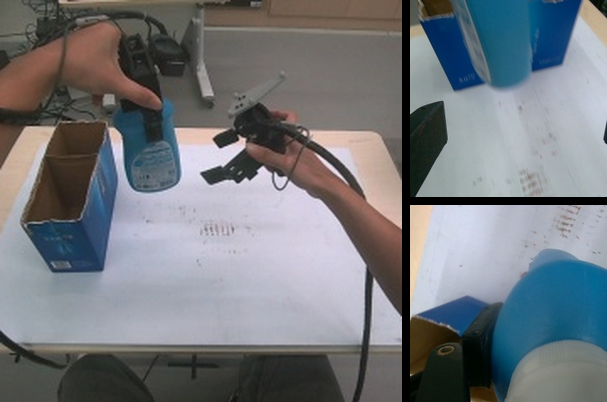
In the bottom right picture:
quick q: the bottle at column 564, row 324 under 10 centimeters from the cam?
Yep

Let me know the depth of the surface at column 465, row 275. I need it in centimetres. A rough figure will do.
41

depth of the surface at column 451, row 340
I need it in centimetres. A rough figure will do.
41

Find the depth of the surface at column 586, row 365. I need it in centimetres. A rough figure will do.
4

